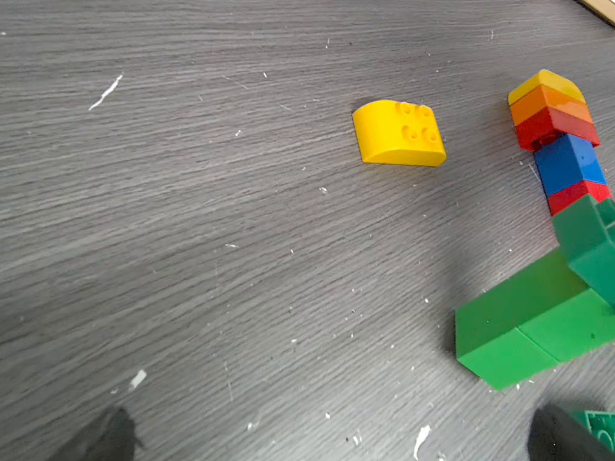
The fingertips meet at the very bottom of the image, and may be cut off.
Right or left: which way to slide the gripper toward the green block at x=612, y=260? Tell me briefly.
The green block at x=612, y=260? right.
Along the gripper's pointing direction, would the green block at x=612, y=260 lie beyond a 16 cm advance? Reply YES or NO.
NO
